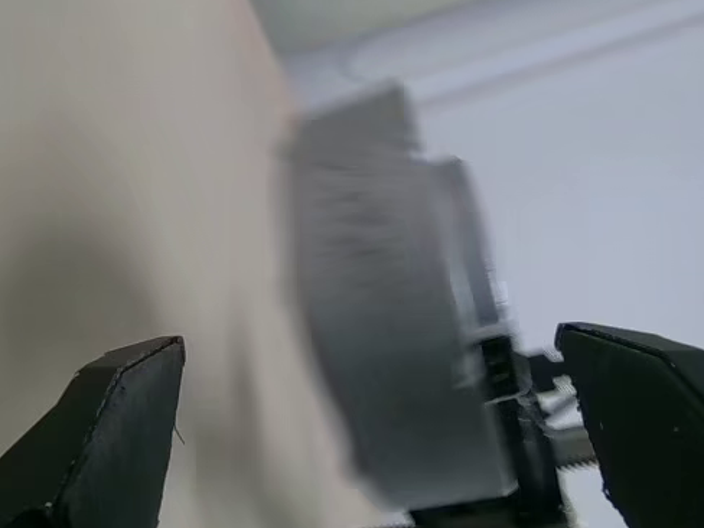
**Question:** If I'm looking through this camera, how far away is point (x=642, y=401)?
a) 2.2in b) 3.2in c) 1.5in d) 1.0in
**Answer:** b) 3.2in

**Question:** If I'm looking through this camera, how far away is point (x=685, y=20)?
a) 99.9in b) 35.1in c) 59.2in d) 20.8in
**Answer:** b) 35.1in

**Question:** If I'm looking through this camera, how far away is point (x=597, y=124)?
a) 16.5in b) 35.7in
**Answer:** b) 35.7in

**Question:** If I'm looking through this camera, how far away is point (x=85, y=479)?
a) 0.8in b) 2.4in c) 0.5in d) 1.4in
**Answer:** b) 2.4in

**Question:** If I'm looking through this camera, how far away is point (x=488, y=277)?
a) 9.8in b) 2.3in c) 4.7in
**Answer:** c) 4.7in

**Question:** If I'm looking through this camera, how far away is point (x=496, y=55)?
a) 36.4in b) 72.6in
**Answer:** a) 36.4in

